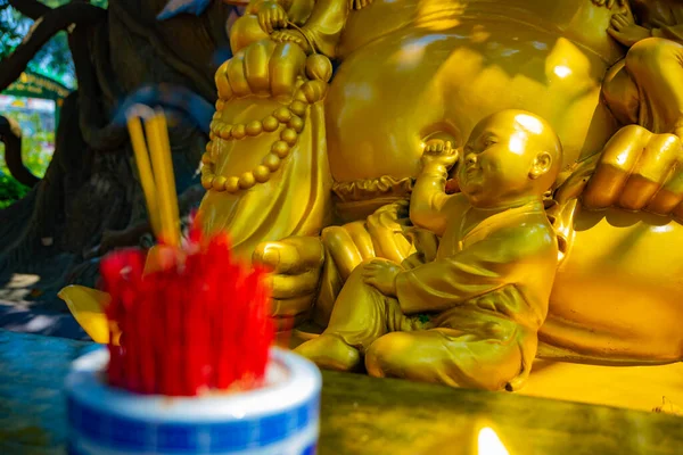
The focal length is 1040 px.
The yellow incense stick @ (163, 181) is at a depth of 0.85 meters.
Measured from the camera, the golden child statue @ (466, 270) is 1.48 meters away.
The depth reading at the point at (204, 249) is 0.85 meters.
